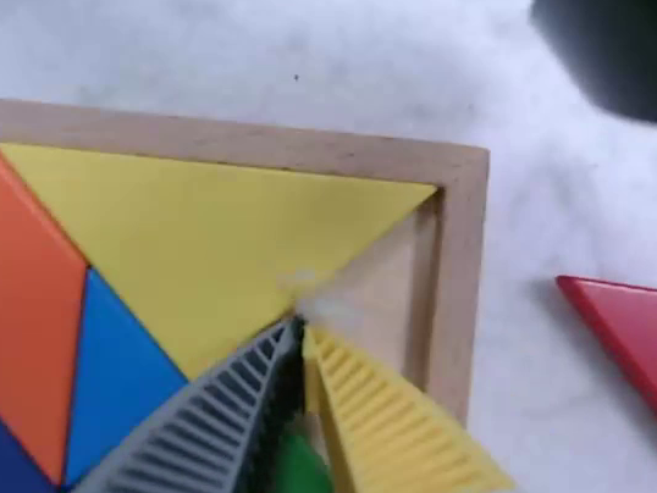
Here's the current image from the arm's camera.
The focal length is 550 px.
I want to know how far the tray located at (462, 253) is from the camera. Roughly is fine. approximately 12 cm
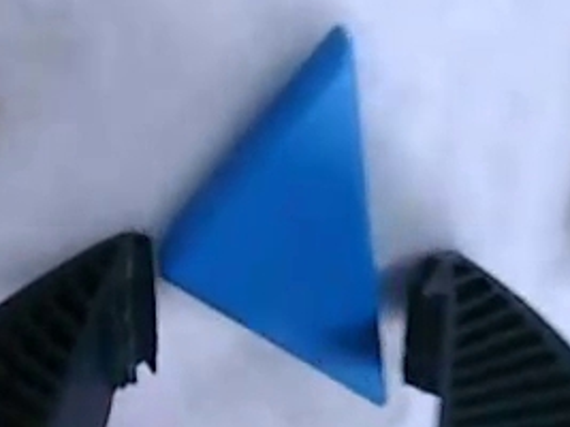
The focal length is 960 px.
I want to know how far the small blue triangle located at (297, 212) is from the camera. Roughly is fine. approximately 11 cm
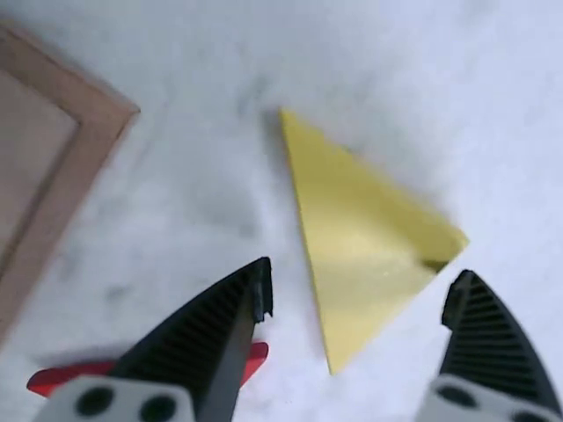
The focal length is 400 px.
I want to know how far the tray located at (94, 132) is from the camera. Roughly is fine. approximately 12 cm
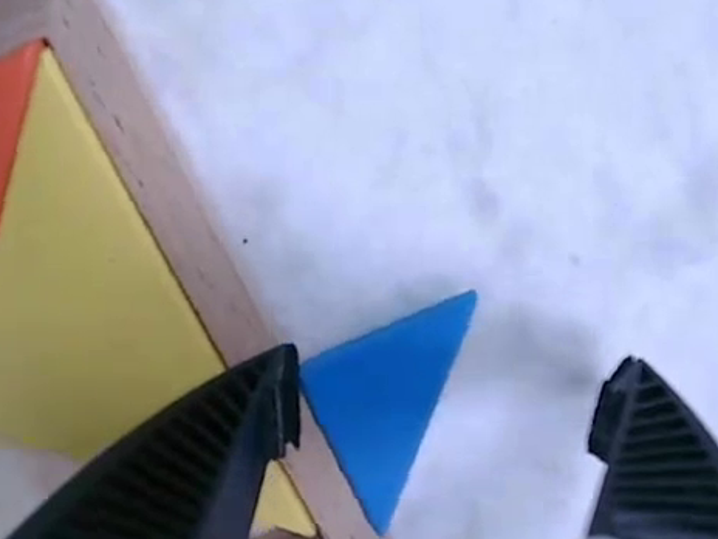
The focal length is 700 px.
I want to know how far the spot at pixel (124, 414) is from the camera. Roughly is fine. approximately 13 cm
